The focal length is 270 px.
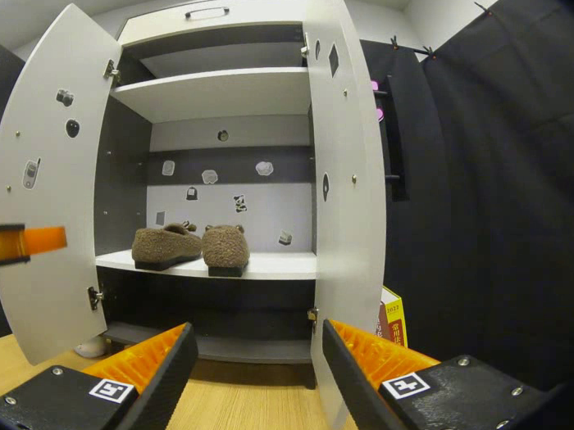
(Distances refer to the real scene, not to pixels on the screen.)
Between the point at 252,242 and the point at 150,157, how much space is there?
44.8 centimetres

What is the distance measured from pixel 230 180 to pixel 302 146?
0.814 feet

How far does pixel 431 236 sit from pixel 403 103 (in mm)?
599

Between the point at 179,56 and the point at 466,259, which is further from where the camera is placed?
the point at 466,259

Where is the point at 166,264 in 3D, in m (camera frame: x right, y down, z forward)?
(-0.220, 0.108, 0.437)

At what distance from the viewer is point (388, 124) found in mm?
880

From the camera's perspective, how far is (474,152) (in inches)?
30.15

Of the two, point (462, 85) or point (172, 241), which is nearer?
point (172, 241)

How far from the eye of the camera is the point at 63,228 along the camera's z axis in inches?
13.48

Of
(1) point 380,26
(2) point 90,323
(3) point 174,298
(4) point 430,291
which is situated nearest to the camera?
(2) point 90,323

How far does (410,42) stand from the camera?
1.25 m

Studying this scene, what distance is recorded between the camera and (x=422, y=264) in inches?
34.98

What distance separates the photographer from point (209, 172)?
748 mm

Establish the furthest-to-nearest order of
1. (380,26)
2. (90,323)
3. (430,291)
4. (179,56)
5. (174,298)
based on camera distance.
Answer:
(380,26) → (430,291) → (174,298) → (179,56) → (90,323)

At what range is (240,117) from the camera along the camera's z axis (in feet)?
2.45

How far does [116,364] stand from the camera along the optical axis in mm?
82

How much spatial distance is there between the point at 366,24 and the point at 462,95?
0.99m

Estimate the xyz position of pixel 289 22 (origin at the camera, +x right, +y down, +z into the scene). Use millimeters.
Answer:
(23, -476, 427)

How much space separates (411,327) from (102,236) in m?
1.11

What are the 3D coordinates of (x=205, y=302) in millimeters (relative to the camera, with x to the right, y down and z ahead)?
(-230, 294, 697)

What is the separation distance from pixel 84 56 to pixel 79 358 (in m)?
0.78

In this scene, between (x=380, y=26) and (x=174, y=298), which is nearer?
(x=174, y=298)

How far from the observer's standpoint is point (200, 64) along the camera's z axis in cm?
59.9
